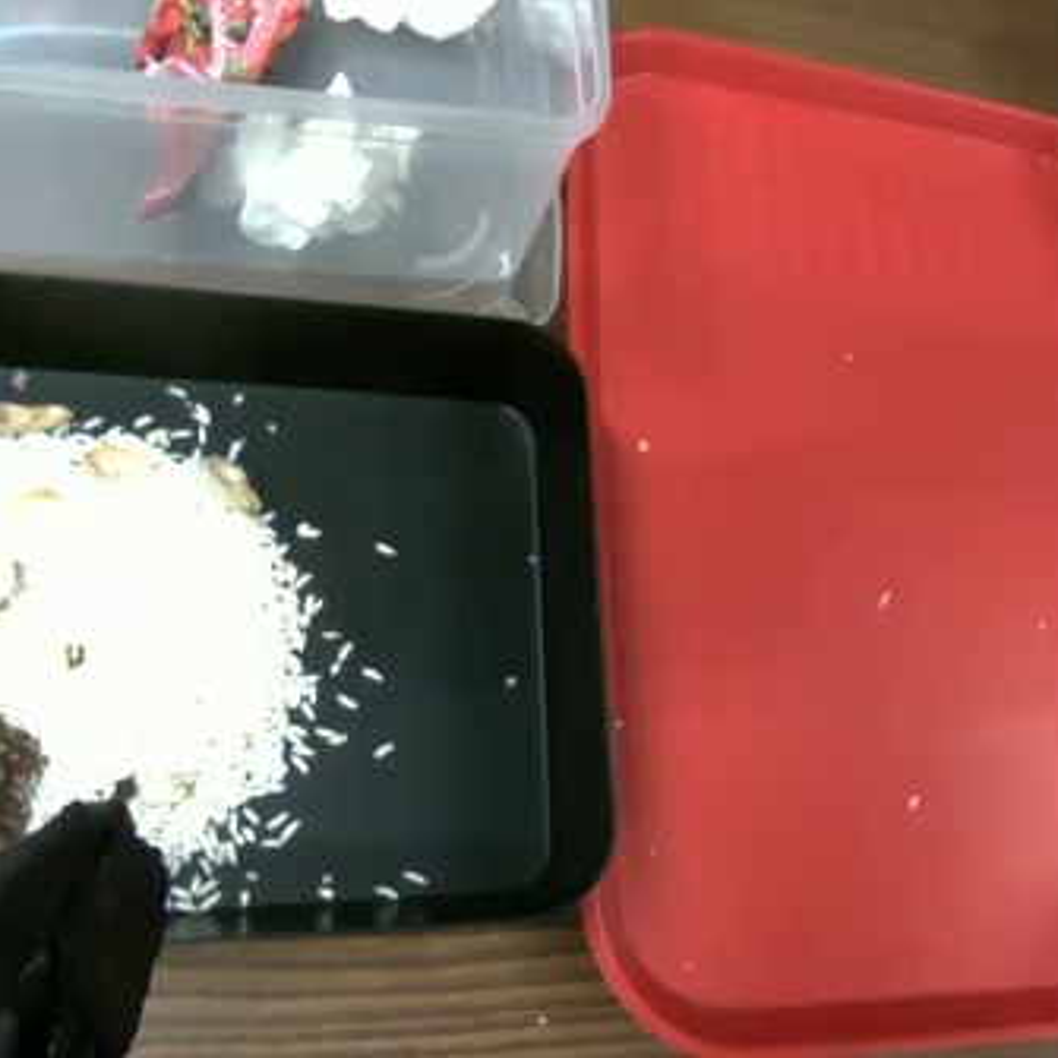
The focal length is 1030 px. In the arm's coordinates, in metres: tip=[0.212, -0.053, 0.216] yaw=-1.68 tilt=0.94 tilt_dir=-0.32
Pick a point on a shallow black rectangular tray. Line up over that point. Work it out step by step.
Shallow black rectangular tray: at (421, 456)
Going straight down, the gripper lands at: (421, 943)
Offset right in the picture ≈ -0.016 m
Offset up in the picture ≈ 0.154 m
Picture right, in the arm's axes = (cos(yaw), sin(yaw)) = (cos(-1.68), sin(-1.68)) = (-0.109, -0.994)
Picture up, in the arm's axes = (-sin(yaw), cos(yaw)) = (0.994, -0.109)
Move = offset right * picture right + offset up * picture up = -0.016 * (-0.109, -0.994) + 0.154 * (0.994, -0.109) = (0.155, -0.001) m
New position = tip + move = (0.212, -0.053) + (0.155, -0.001) = (0.367, -0.054) m
Length of the move = sqrt(0.155^2 + (-0.001)^2) = 0.155 m
Lined up before moving (within 0.02 m)? 0.155 >= 0.02, so no
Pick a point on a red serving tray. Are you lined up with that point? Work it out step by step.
Red serving tray: at (949, 661)
Going straight down, the gripper lands at: (421, 943)
Offset right in the picture ≈ 0.183 m
Offset up in the picture ≈ 0.101 m
Picture right, in the arm's axes = (cos(yaw), sin(yaw)) = (cos(-1.68), sin(-1.68)) = (-0.109, -0.994)
Picture up, in the arm's axes = (-sin(yaw), cos(yaw)) = (0.994, -0.109)
Move = offset right * picture right + offset up * picture up = 0.183 * (-0.109, -0.994) + 0.101 * (0.994, -0.109) = (0.080, -0.193) m
New position = tip + move = (0.212, -0.053) + (0.080, -0.193) = (0.292, -0.246) m
Length of the move = sqrt(0.080^2 + (-0.193)^2) = 0.209 m
Lined up (within 0.02 m)? 0.209 >= 0.02, so no
